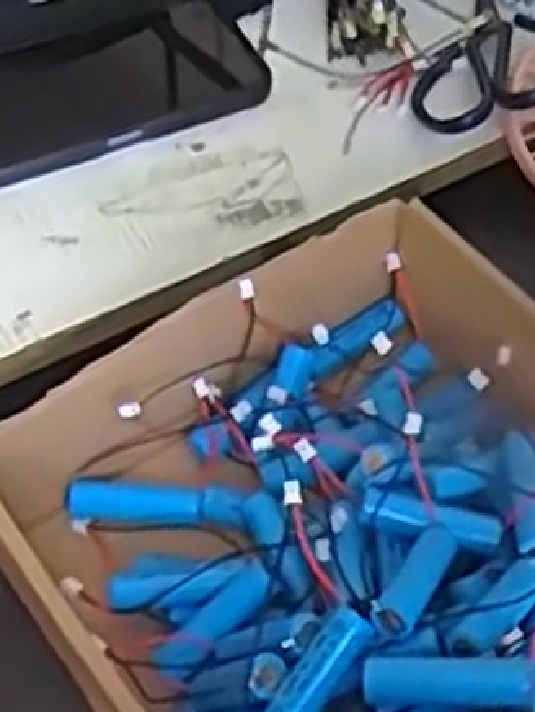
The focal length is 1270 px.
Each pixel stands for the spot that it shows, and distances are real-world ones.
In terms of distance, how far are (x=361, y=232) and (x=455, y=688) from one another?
0.652 feet

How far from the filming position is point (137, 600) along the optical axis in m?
0.45

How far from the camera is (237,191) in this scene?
56.2 centimetres

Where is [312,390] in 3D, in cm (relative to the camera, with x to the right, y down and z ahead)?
(1.9, 1.4, 51.8)

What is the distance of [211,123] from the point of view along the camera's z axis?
0.59 m

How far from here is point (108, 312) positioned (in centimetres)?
52.0

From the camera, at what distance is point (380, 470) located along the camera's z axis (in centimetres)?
43.9

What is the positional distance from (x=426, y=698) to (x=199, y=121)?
1.015 ft

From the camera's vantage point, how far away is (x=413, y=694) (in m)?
0.38

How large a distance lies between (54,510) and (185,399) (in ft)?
0.21

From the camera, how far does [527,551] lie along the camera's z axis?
418mm

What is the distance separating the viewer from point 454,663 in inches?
14.96

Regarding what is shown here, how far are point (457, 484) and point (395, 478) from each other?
0.02m

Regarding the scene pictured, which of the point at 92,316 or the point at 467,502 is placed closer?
the point at 467,502

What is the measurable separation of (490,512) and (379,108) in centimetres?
23.1

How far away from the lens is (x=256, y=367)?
512 millimetres

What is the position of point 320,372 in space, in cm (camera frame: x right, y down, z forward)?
(2.2, 0.7, 52.0)

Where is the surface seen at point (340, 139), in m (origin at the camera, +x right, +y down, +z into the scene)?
(0.034, -0.101, 0.584)

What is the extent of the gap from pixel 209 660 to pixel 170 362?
0.11m
